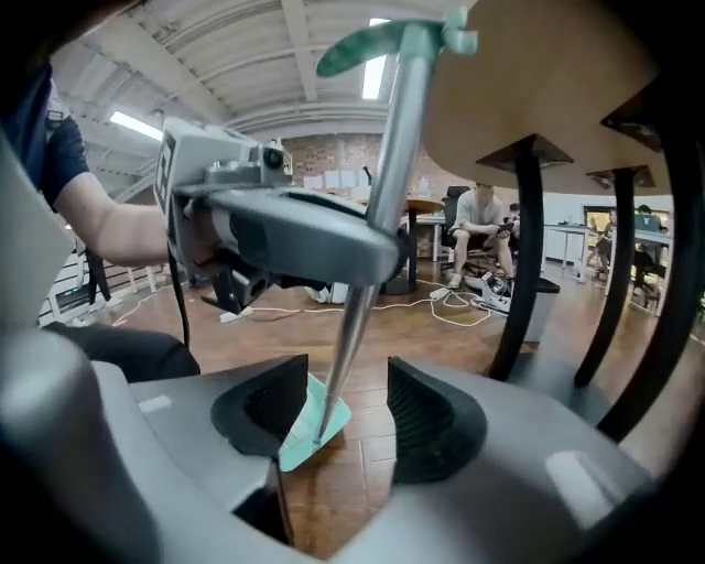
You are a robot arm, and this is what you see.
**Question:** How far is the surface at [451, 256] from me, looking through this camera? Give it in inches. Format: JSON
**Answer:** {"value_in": 90.9}

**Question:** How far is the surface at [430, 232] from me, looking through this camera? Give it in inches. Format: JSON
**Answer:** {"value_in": 110.5}

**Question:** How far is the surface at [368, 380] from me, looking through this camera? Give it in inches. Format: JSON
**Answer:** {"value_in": 20.5}

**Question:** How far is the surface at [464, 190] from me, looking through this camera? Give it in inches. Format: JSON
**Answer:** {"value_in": 71.1}

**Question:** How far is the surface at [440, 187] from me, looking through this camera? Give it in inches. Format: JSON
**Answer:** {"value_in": 101.4}

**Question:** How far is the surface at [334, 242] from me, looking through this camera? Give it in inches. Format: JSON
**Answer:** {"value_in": 3.0}

